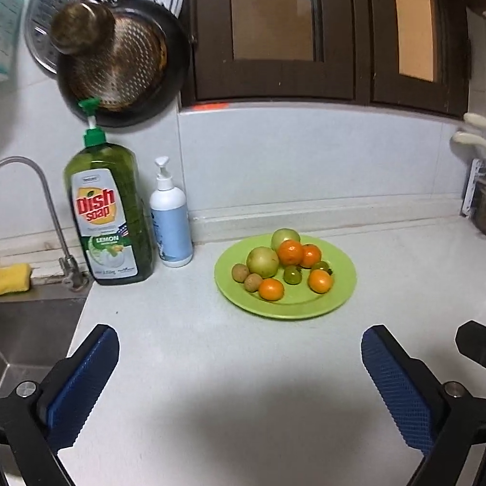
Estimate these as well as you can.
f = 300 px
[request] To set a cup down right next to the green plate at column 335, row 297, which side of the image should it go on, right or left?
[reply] Right
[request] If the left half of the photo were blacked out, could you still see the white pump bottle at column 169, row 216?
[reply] No
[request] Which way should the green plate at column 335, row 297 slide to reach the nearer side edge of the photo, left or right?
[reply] Right
